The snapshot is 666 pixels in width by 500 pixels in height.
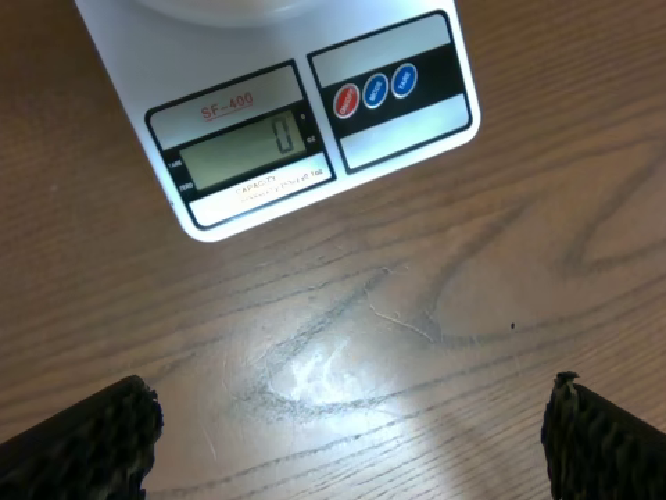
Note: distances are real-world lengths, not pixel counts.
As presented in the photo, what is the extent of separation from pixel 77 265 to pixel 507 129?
8.83 inches

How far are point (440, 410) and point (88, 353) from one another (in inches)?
7.35

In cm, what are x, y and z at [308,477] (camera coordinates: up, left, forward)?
(-12.5, 1.3, 24.8)

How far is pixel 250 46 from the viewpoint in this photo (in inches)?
7.46

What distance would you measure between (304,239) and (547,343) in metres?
0.156

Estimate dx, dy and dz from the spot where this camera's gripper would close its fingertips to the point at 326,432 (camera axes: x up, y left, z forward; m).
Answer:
(-0.066, 0.007, 0.150)

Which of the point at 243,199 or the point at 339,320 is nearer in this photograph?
the point at 243,199

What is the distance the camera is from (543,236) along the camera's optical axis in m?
0.248

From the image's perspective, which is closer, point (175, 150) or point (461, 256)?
point (175, 150)

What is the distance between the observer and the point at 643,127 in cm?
24.8

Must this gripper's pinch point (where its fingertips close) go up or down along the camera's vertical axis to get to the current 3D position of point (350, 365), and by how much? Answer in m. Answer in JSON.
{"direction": "down", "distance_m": 0.028}

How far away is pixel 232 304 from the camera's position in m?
0.228

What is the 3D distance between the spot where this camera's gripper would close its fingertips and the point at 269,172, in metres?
0.132

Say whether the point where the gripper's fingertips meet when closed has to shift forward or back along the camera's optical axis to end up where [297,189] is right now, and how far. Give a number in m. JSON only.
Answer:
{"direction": "forward", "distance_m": 0.113}

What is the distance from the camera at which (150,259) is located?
0.218 meters

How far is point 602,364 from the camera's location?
267 millimetres

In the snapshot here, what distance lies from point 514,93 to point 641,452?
0.674ft

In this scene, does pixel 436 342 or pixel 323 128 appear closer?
pixel 323 128

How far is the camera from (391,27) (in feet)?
0.652

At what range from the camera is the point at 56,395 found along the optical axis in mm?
221

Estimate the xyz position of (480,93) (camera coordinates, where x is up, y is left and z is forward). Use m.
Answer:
(0.081, -0.077, 0.231)

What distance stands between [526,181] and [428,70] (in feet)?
0.279

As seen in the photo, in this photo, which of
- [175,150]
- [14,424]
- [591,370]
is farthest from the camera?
[591,370]

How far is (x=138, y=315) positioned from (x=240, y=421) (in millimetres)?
75

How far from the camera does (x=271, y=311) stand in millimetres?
231

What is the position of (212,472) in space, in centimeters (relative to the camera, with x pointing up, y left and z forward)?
(-11.7, 6.3, 23.9)

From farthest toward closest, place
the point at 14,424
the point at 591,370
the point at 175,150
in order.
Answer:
the point at 591,370
the point at 14,424
the point at 175,150
